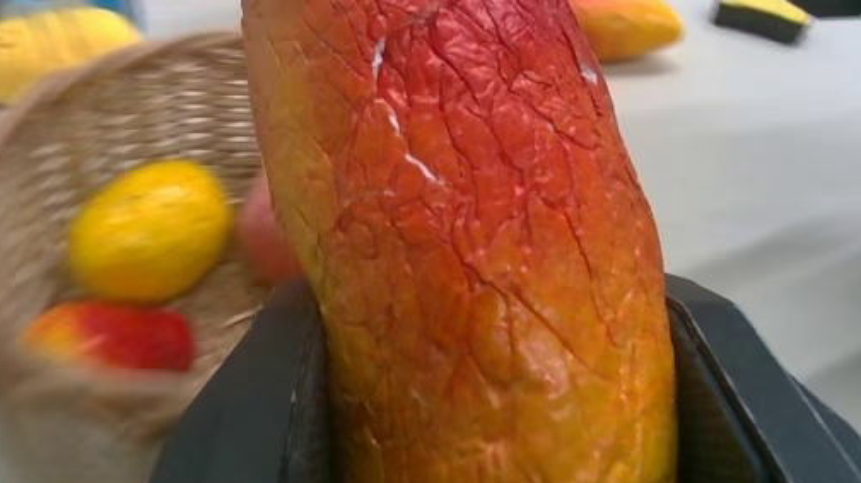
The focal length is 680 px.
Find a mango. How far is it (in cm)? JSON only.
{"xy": [463, 215], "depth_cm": 6.7}
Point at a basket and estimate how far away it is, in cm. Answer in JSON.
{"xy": [84, 432], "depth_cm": 14.1}
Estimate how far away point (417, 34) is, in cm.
7.4
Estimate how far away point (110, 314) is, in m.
0.229
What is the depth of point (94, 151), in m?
0.260
